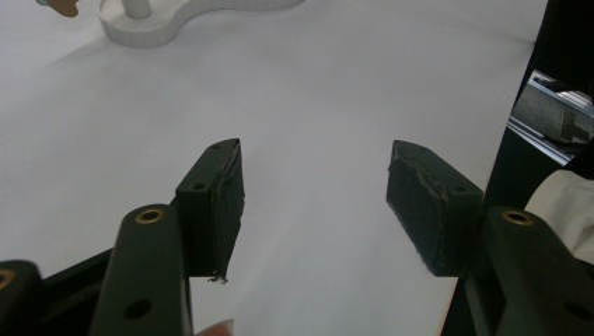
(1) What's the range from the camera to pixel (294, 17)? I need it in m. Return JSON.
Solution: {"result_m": 0.297}
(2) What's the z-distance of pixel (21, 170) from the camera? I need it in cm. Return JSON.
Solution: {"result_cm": 18.2}
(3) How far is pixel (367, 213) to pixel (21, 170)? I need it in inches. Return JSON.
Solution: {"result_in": 8.6}
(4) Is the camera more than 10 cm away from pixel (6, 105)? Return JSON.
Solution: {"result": true}
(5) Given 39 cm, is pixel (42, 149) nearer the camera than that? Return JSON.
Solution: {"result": true}
